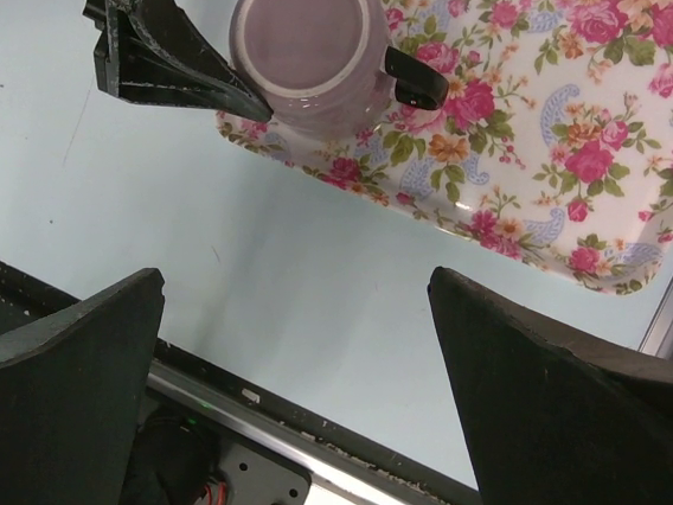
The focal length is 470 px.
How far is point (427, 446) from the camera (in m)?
0.313
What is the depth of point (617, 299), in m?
0.284
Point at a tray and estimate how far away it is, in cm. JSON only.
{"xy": [543, 164], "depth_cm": 29.0}
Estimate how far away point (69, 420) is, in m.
0.089
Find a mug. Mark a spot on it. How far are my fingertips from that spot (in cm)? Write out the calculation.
Where the fingertips would meet: pixel (295, 279), depth ≈ 14.9 cm
Mug: pixel (311, 43), depth ≈ 23.5 cm
Forward = object depth - fingertip depth = 23.5 - 14.9 = 8.6 cm
Right of the fingertips ≈ 0.7 cm
Down from the fingertips ≈ -11.0 cm
Distance = sqrt(forward^2 + right^2 + down^2) = sqrt(8.6^2 + 0.7^2 + (-11.0)^2) = 14.0 cm
